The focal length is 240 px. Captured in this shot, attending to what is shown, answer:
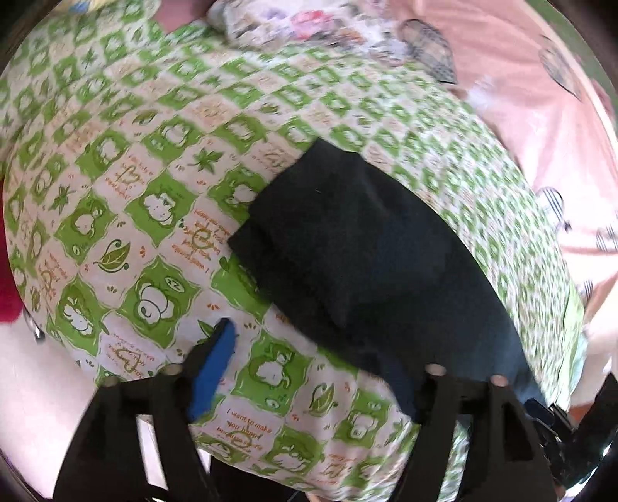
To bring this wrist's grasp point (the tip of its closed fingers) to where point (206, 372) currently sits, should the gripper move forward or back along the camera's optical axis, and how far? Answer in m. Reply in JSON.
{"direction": "back", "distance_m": 0.053}

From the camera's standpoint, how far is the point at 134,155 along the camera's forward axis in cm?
13.8

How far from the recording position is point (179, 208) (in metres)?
0.14

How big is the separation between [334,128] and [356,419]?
27.6 cm

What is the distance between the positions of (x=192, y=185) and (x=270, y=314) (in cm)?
10.6

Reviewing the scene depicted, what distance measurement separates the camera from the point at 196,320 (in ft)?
0.41

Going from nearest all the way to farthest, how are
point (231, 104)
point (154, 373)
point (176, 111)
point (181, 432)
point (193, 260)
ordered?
point (181, 432), point (154, 373), point (193, 260), point (176, 111), point (231, 104)

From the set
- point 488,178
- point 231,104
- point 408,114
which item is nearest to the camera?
point 231,104

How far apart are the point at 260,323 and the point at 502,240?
1.427 ft

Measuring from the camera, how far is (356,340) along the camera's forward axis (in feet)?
0.48

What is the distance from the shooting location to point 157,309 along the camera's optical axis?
0.390 feet

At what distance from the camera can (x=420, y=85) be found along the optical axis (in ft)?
1.18

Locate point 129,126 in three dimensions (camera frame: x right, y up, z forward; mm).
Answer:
(-152, 116, 141)

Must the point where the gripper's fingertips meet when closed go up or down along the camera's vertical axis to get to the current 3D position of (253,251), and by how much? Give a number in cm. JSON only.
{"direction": "up", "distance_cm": 4.0}

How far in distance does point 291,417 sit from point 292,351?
44 mm

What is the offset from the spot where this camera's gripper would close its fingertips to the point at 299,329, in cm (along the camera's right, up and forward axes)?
(-0.3, -0.9, 1.6)

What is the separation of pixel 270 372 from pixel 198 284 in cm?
6.8

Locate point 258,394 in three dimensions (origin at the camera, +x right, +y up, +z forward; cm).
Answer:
(-2.8, -8.0, 12.5)

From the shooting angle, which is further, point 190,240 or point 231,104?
point 231,104

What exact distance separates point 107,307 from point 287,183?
0.15m

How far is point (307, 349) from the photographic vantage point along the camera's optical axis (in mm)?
145

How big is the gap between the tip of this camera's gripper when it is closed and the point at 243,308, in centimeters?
3.8

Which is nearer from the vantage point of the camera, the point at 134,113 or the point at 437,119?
the point at 134,113

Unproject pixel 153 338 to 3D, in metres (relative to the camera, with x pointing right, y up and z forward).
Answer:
(-0.087, -0.045, 0.113)

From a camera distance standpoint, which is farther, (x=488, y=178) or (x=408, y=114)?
(x=488, y=178)

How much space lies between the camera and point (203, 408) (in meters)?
0.07

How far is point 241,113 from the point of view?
0.19m
